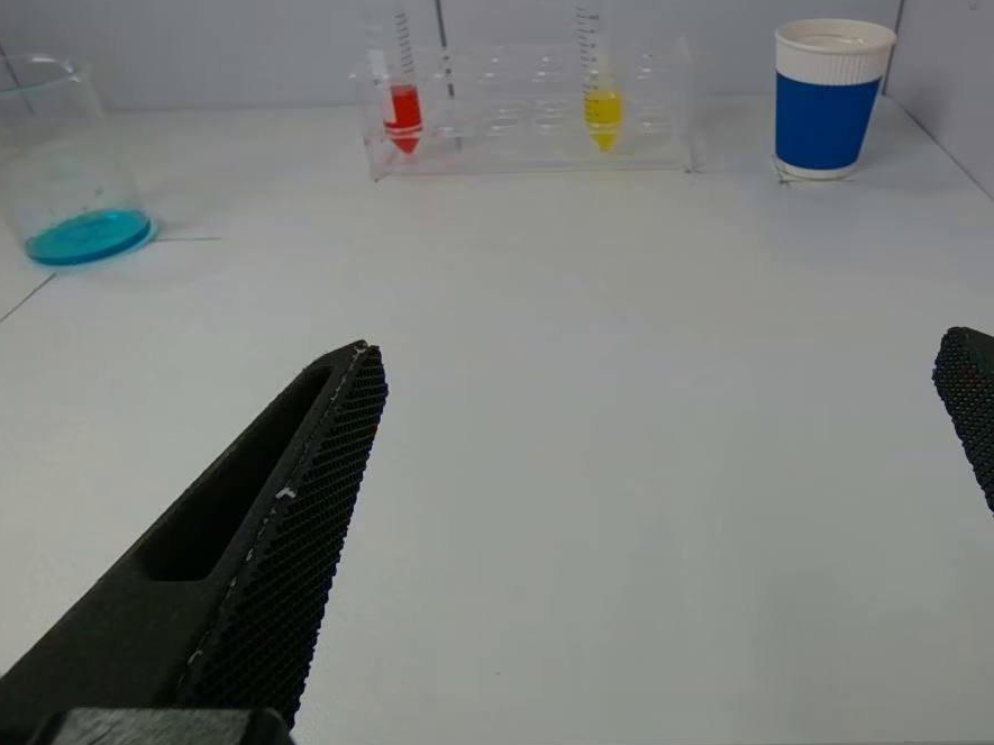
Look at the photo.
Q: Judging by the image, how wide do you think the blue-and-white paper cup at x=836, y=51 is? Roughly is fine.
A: 6 centimetres
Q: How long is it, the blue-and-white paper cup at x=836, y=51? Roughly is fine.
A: 11 centimetres
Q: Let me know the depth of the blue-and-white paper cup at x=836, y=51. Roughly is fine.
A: 44 centimetres
